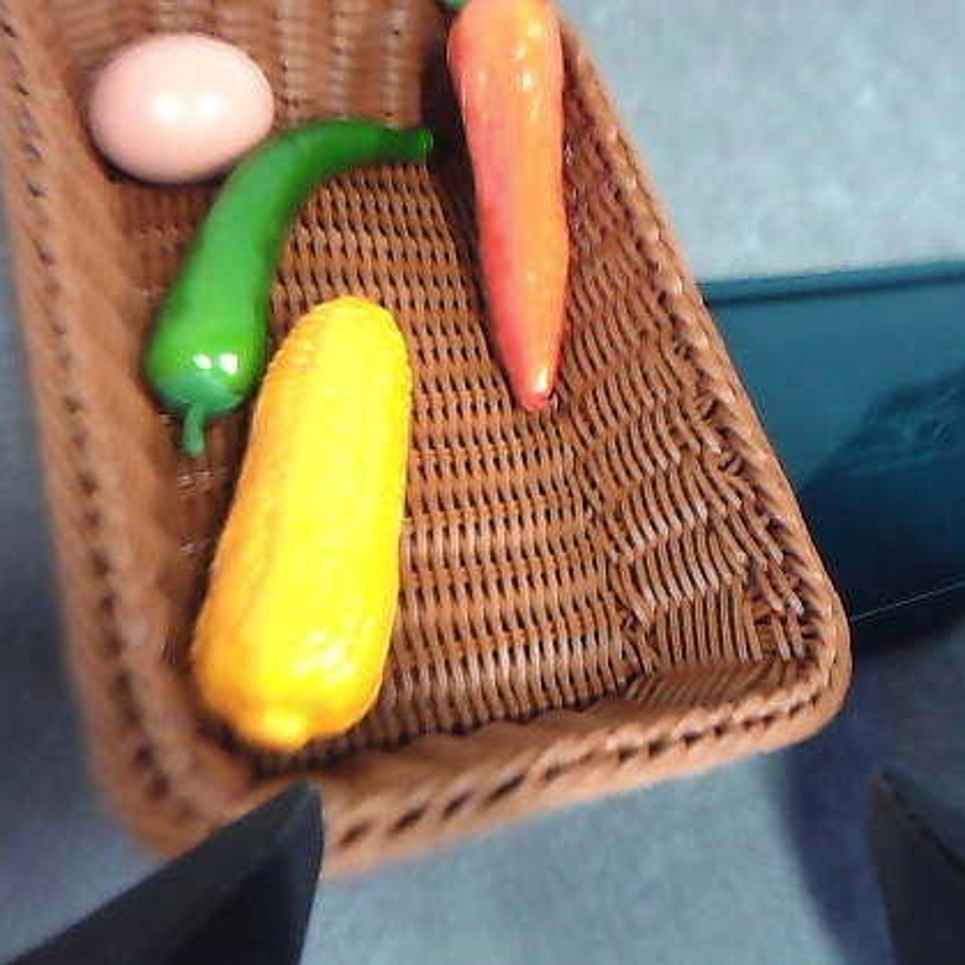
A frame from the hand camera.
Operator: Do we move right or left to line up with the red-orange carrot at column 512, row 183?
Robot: left
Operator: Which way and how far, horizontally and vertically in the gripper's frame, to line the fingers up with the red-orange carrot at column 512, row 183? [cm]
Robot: 3.1 centimeters to the left; 6.5 centimeters up
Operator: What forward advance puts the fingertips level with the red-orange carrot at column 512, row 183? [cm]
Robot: 26.9 centimeters
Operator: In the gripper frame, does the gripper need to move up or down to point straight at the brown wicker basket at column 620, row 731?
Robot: down
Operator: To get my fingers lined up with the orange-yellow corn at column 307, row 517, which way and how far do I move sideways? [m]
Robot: 0.074 meters to the left
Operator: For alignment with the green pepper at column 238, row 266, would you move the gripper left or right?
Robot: left
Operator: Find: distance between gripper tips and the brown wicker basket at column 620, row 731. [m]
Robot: 0.135 meters
